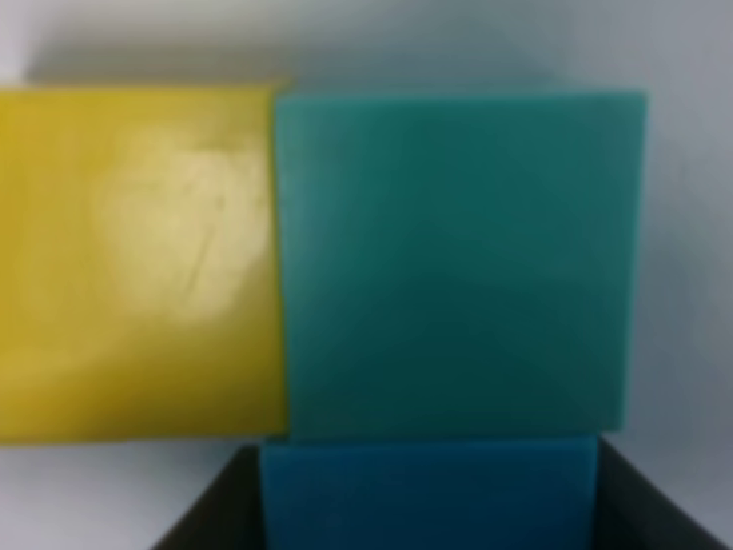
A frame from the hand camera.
Am I right that the spot at pixel [532, 24] is closer to the camera than the yellow block at [118, 262], or not? Format: JSON -> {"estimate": false}
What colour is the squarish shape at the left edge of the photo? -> It is yellow.
Report the depth value at the teal block at [457, 262]. [inches] A rough figure will do. Format: JSON -> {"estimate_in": 4}
Find the depth of the blue block at [430, 517]. [inches] A rough figure will do. Format: JSON -> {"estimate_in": 4}
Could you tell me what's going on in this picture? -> It's a close-up of smooth, block-like shapes in yellow, teal and dark blue, set against a pale greyish surface. The yellow and teal ones sit side by side, and the dark blue one is at the bottom edge below the teal one. Dark shapes flank the blue one, and the whole image is rather blurry.
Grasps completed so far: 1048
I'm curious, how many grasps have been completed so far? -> 1048 grasps
What distance is there between the blue block at [430, 517] and the yellow block at [118, 262], in inches? A rough figure will do. Format: JSON -> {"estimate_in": 2}
